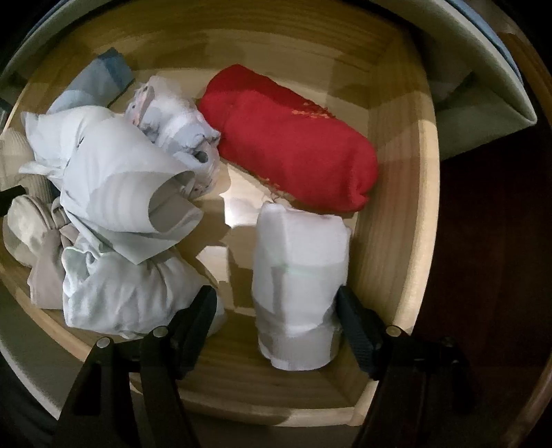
- Can you tell how far the surface at (361, 331) is from the camera (inches)? Number only.
= 2.9
- How far into the scene is the surface at (228, 311), counting from the camera (inches)? Number only.
= 5.3
- Pick the nearer of the surface at (394, 350) and the surface at (247, 236).
= surface at (394, 350)
- How far apart are the surface at (303, 64) and the surface at (361, 331) in real space, point to point (inches)? Number only.
= 7.9
- Tell me the distance from the viewpoint to the surface at (293, 273). (Unit: inches) Number only.
= 3.6
- How far is the surface at (228, 311) to the surface at (394, 350) (inches)? Number only.
= 4.2
- Report the depth value at the surface at (216, 271). (Unit: inches) Number only.
= 5.3
- Find the distance between the surface at (303, 64) and the camera. (Unit: inches) Number only.
= 5.6
